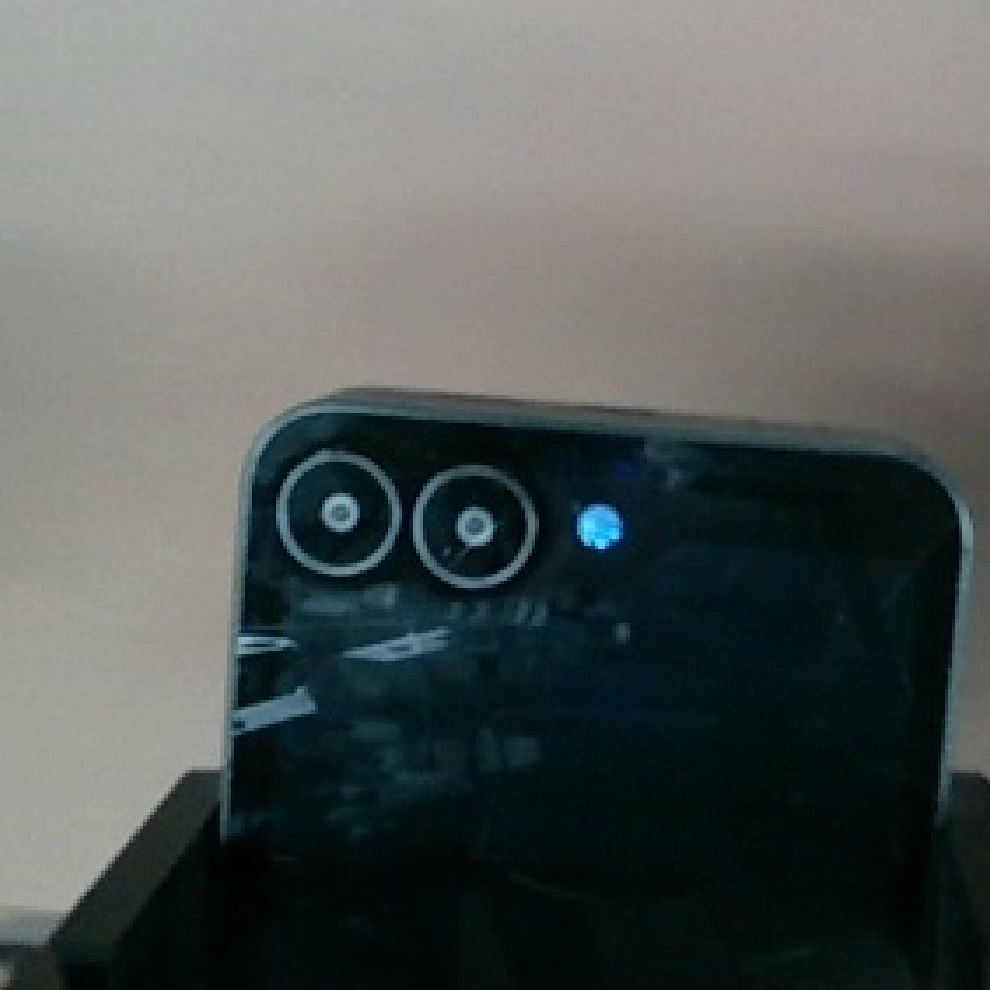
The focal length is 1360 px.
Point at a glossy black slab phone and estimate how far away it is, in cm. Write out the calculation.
Location: (585, 767)
Endpoints: (230, 775), (935, 816)
Apparent span = sqrt((935 - 230)**2 + (816 - 775)**2) = 706 px
Actual span ~ 7.2 cm
Depth = focal length * actual span / apparent span = 1360 * 7.2 / 706 = 13.9 cm
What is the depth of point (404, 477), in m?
0.131
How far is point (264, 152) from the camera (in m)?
0.339
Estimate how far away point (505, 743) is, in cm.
13.6
